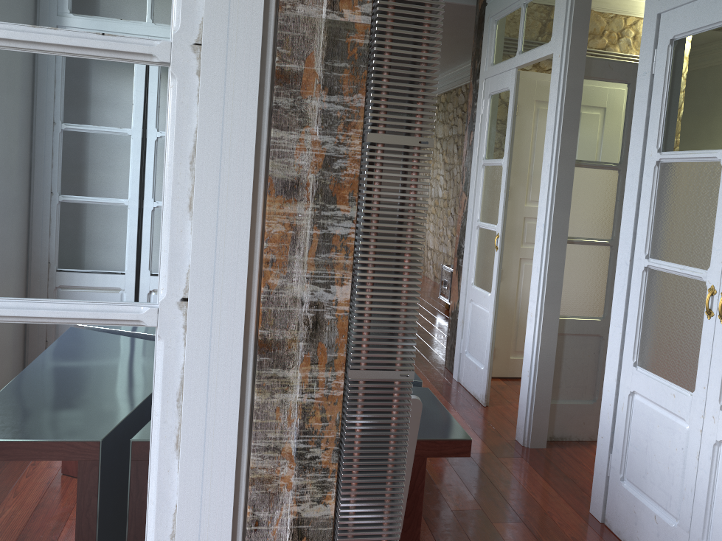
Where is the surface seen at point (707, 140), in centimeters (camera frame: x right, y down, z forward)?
(126, -47, 234)

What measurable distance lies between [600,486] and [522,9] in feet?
9.03

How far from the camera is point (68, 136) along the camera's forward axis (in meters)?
1.04

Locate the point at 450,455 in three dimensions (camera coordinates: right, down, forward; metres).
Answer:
(0.27, 0.56, 2.00)

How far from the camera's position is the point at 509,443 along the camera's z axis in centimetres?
373

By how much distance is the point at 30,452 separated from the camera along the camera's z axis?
110 centimetres

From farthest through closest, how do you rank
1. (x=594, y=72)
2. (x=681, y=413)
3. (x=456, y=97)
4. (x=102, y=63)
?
1. (x=456, y=97)
2. (x=594, y=72)
3. (x=681, y=413)
4. (x=102, y=63)

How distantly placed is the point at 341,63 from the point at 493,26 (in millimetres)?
3727

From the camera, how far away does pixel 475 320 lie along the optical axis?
14.9ft

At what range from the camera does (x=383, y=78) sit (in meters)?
1.06

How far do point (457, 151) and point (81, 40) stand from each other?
812cm

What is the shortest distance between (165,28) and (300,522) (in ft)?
2.84

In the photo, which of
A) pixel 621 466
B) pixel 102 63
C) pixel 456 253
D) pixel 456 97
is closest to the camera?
pixel 102 63

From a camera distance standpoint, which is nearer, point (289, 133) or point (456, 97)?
point (289, 133)

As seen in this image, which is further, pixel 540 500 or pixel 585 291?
pixel 585 291

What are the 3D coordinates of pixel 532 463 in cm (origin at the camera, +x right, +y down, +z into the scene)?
(90, 101, 348)

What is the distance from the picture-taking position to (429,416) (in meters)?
2.17

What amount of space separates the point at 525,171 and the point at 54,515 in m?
4.18

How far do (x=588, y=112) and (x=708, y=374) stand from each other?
1779mm

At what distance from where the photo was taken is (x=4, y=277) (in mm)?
1051

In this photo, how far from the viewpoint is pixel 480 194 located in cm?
454

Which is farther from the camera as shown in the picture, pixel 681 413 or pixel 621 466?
pixel 621 466

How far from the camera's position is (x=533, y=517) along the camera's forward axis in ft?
9.58
